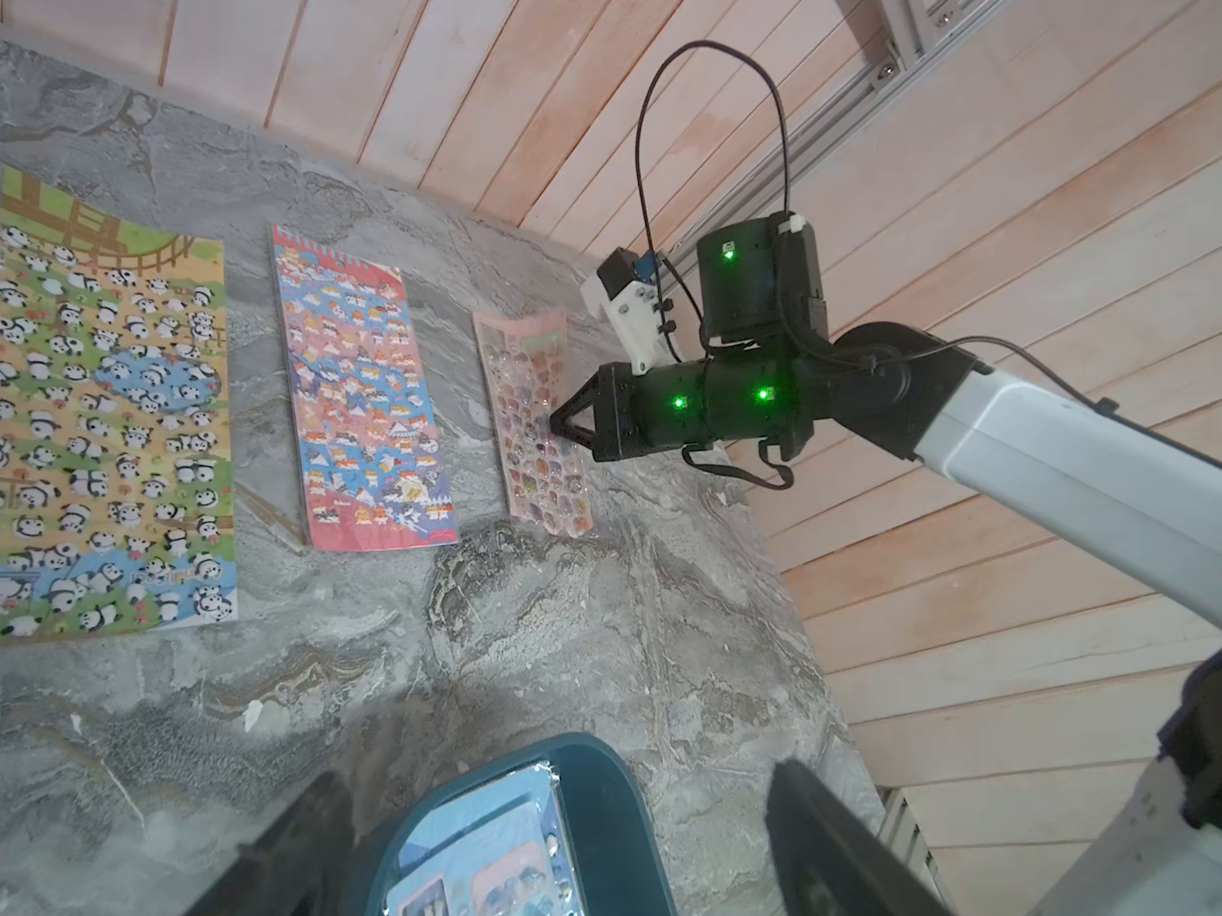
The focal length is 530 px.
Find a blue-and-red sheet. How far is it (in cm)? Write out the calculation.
Position in the image: (360, 395)
Edges: (291, 393), (424, 377)
Span in the image = √((424 - 291)² + (393 - 377)²) = 134 px
Real span ≈ 9.2 cm
Distance from the camera = focal length · real span / span in the image = 530 · 9.2 / 134 = 36.4 cm
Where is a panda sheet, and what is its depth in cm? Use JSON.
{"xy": [94, 411], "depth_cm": 25.3}
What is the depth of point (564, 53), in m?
0.467
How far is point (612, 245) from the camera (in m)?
0.712
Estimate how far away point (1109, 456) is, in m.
0.250
